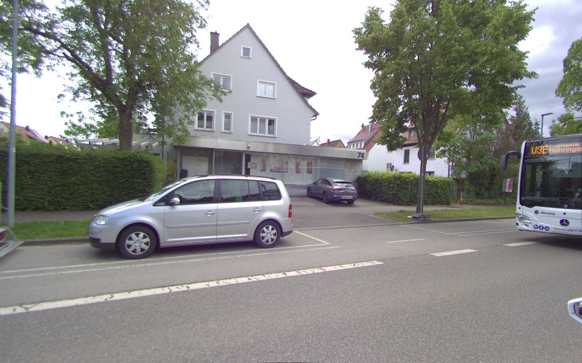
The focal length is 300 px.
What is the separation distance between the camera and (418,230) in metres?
9.78

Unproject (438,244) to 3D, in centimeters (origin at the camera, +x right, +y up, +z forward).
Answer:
(377, -151, 774)

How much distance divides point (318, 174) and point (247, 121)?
251 inches

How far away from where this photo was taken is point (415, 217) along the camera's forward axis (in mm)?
12186

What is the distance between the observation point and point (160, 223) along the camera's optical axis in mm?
5793

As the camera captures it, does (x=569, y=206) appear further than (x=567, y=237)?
No

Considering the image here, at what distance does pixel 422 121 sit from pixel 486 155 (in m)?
11.7

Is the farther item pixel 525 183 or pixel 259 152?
pixel 259 152

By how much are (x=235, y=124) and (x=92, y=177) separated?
11.5 meters

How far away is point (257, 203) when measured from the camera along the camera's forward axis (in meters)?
6.74

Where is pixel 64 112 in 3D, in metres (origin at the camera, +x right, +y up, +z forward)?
(-19.53, 5.83, 25.45)

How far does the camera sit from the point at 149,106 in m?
14.8

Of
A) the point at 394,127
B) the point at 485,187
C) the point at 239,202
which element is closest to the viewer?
the point at 239,202

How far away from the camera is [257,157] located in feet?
67.1

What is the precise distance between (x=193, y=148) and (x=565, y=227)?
1920 cm

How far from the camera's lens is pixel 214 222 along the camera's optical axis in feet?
20.5

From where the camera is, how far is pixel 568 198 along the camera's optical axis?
8252 mm

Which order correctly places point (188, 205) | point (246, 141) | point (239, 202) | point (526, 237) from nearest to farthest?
point (188, 205), point (239, 202), point (526, 237), point (246, 141)

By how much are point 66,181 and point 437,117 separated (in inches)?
663

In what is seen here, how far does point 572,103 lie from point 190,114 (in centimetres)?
3397

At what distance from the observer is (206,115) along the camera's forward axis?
23.8m

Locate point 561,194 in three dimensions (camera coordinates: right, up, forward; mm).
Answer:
(9077, -353, 10097)

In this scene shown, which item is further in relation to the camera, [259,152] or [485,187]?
[485,187]
